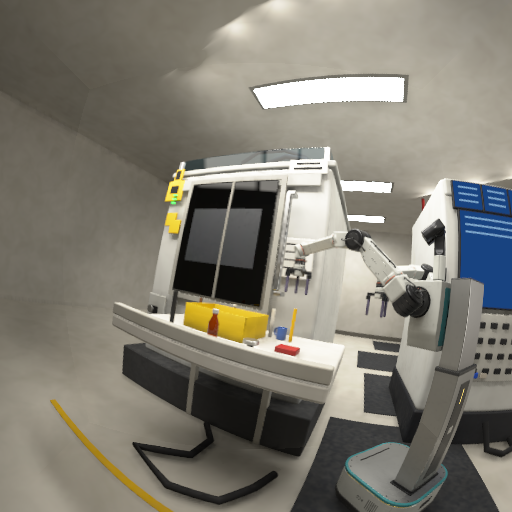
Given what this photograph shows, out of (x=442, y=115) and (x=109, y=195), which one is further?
(x=109, y=195)

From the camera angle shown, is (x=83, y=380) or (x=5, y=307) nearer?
(x=83, y=380)

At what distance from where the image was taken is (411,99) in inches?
82.47

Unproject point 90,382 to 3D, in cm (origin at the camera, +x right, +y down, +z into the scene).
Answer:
(-146.4, 111.9, 163.1)

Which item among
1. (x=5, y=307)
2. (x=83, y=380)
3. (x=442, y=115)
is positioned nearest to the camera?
(x=83, y=380)

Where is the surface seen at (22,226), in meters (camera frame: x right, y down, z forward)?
(-4.216, -0.533, 2.999)

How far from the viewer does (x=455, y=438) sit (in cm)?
111.9

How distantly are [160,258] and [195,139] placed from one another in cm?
274.9

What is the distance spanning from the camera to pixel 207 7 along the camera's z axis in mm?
1421

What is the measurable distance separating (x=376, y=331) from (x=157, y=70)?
8.362 metres

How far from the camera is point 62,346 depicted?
210.4 cm

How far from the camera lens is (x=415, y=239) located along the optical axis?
8.568 feet

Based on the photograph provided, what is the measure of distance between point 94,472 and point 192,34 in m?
3.577

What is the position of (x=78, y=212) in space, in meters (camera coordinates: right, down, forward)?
(-3.656, -0.896, 4.101)

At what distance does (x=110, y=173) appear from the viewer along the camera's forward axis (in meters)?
4.674

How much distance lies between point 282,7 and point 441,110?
219.6 centimetres

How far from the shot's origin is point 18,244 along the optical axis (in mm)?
2955

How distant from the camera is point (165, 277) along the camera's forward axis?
2180 millimetres

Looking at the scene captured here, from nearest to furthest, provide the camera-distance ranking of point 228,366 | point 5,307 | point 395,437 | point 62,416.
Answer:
point 228,366, point 62,416, point 395,437, point 5,307

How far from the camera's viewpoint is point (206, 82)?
8.346 feet

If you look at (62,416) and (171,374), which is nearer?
(62,416)

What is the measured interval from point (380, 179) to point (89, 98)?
17.715 ft

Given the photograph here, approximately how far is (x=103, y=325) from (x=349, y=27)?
5173 mm
